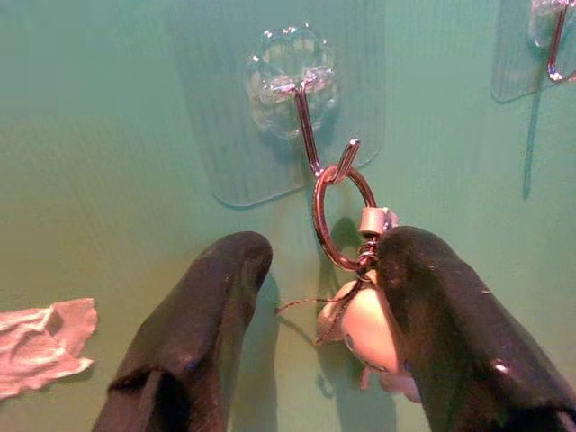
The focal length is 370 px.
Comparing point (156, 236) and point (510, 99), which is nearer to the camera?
point (156, 236)

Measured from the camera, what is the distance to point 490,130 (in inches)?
5.26

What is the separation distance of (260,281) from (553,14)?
13.2 centimetres

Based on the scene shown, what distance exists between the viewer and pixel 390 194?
0.397 ft

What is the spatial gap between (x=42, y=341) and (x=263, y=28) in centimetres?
9.6

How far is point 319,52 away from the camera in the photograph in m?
0.09

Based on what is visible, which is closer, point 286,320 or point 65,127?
point 65,127

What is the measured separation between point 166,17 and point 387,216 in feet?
0.26

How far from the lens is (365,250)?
11.5 cm

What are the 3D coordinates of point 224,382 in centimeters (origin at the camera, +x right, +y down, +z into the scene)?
(-1.2, 3.1, 6.7)

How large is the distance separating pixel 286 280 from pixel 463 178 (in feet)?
0.25

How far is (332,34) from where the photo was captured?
0.09 metres

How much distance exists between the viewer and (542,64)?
132 millimetres

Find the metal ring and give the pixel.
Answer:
[337, 216]

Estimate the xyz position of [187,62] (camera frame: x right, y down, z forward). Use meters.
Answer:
(-0.023, -0.034, 0.081)

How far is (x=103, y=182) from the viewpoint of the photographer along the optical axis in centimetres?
8.5

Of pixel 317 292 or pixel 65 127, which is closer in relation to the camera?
pixel 65 127

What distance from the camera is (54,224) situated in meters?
0.09
